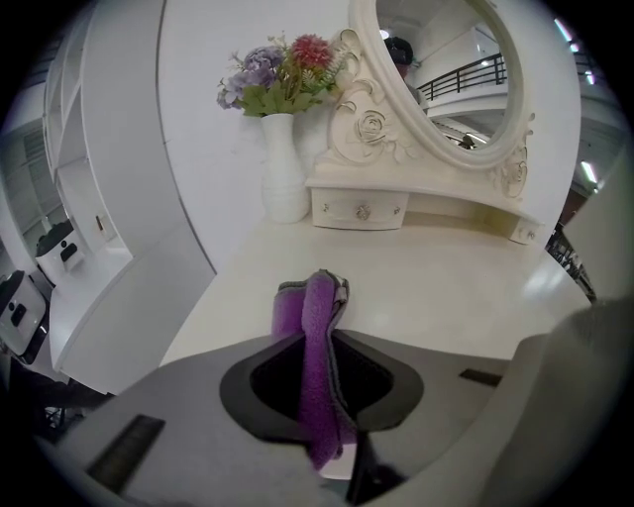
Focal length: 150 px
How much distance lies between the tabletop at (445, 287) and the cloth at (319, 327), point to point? 183 mm
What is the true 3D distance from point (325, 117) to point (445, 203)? 375 mm
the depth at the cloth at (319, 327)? 98 mm
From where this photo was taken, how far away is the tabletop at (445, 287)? 162 mm
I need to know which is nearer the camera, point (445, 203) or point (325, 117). point (325, 117)
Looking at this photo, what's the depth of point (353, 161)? 295 mm
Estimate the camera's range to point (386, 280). 180 mm
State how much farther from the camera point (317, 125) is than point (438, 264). 87 mm
